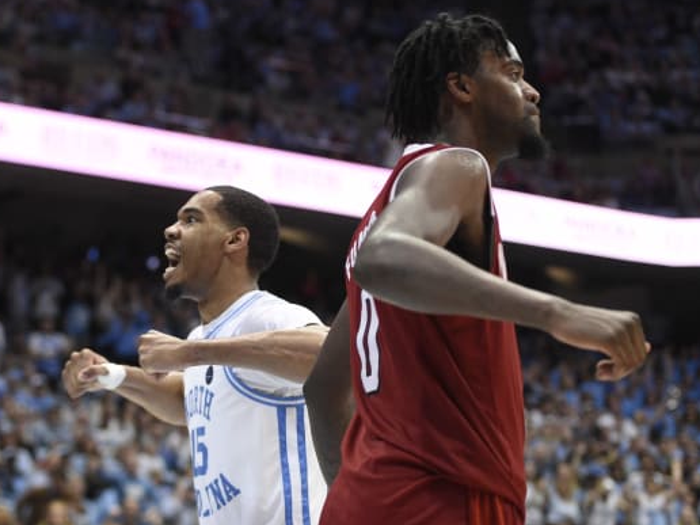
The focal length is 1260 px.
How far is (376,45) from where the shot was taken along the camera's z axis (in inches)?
872

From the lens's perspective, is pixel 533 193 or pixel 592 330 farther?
pixel 533 193

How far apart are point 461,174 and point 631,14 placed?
23.5 m

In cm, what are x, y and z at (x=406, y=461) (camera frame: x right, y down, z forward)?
(10, 36, 226)

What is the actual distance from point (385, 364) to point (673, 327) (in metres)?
21.3

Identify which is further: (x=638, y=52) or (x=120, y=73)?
(x=638, y=52)

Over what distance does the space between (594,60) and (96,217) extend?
33.0ft

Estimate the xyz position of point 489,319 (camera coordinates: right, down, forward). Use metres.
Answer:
(0.24, 0.10, 2.15)

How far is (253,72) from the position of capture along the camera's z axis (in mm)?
18843

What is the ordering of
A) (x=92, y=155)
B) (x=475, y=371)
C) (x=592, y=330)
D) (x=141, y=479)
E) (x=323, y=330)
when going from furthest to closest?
(x=92, y=155)
(x=141, y=479)
(x=323, y=330)
(x=475, y=371)
(x=592, y=330)

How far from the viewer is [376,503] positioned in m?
2.26

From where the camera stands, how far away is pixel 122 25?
17.8 meters

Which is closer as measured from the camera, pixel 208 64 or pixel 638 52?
pixel 208 64

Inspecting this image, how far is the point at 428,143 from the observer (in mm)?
2498

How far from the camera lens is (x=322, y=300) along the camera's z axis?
19.2 metres

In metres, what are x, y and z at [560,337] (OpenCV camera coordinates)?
(0.32, 0.11, 1.93)

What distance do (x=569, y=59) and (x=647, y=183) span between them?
12.0 feet

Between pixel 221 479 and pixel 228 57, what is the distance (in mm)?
15804

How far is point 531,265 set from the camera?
21.0 meters

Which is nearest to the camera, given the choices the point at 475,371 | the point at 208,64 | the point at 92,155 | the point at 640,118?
the point at 475,371

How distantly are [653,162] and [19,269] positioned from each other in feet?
37.3

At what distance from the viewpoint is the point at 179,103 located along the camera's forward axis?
55.6 ft

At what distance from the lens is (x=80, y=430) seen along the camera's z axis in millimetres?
11065
